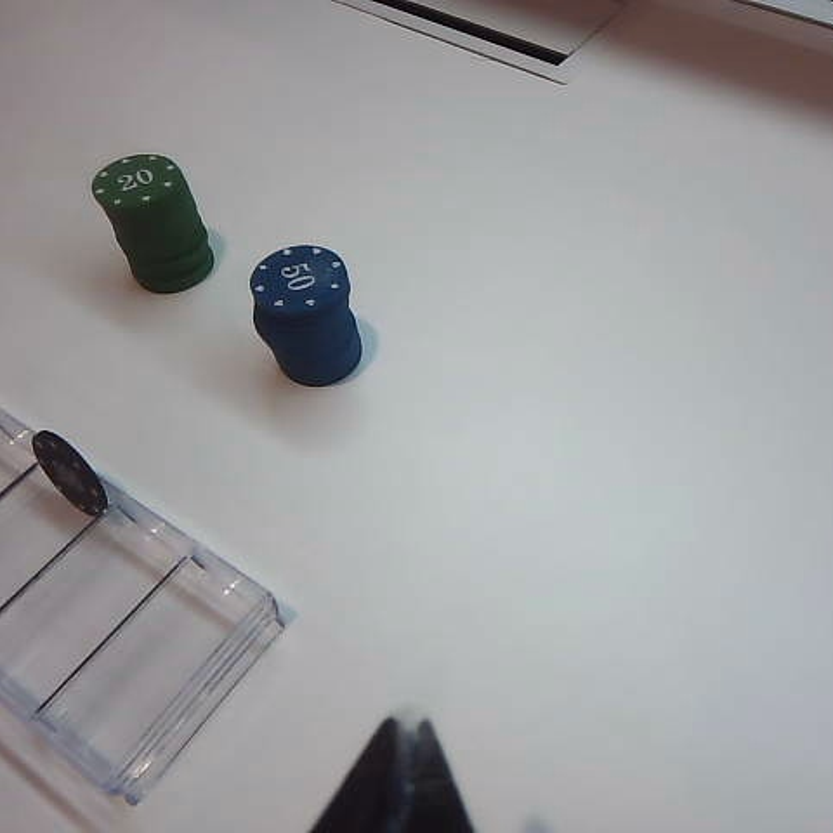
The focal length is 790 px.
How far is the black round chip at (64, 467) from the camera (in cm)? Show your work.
True size ≈ 3.8 cm
Opposite edges: (37, 433), (101, 512)
Size in pixels = √((101 − 37)² + (512 − 433)²) = 102 px
Distance = focal length × true size / size in pixels = 790 × 3.8 / 102 = 29.4 cm
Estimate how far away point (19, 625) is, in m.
0.29
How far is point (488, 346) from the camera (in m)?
0.36
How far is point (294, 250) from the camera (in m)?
0.33
